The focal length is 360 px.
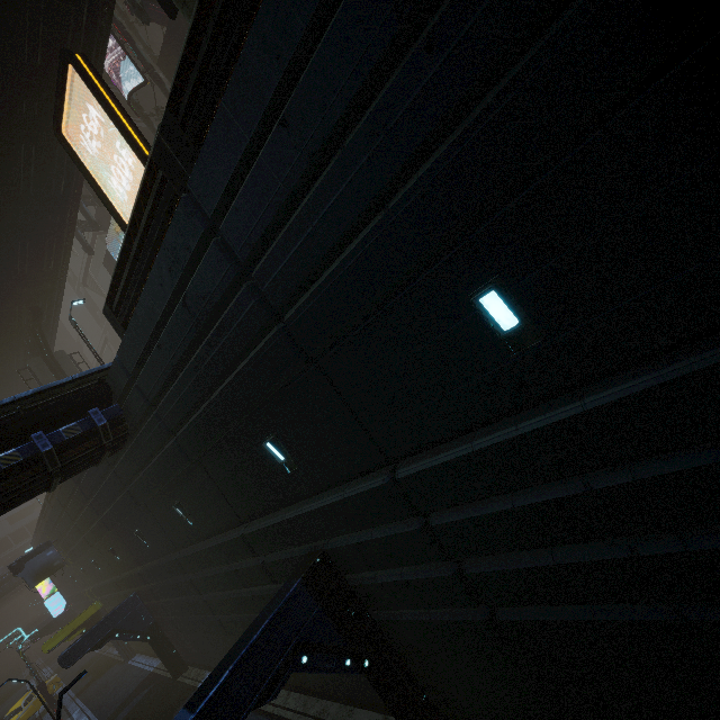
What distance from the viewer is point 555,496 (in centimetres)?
457

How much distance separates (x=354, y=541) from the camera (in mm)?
7195

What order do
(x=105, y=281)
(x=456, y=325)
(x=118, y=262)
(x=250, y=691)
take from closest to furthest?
(x=456, y=325) → (x=250, y=691) → (x=118, y=262) → (x=105, y=281)

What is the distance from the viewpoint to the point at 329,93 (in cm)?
421

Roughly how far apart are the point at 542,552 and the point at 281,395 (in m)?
5.00

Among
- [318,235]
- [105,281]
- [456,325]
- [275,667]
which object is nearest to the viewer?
[456,325]

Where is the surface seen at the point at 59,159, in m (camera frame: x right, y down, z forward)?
(-13.54, -9.04, 16.20)

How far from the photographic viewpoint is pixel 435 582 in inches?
249

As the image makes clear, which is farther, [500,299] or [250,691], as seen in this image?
[250,691]

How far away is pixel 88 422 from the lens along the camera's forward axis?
1024 cm

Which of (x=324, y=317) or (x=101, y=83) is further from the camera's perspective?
(x=101, y=83)

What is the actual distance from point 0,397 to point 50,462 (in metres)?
30.3

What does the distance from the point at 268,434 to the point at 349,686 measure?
8194 mm

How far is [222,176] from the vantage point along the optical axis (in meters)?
5.53

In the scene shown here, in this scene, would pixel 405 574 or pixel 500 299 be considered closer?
pixel 500 299

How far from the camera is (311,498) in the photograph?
8.05m

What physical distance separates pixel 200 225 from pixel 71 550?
30.4m

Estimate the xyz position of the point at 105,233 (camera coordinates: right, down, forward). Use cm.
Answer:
(-2758, -1370, 3897)

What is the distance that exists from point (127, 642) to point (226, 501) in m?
27.5

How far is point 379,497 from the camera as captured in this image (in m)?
6.31

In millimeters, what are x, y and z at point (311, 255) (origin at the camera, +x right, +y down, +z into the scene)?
(-706, -1502, 5195)

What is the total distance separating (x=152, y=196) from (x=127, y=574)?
20.6 m

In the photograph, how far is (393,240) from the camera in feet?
14.6
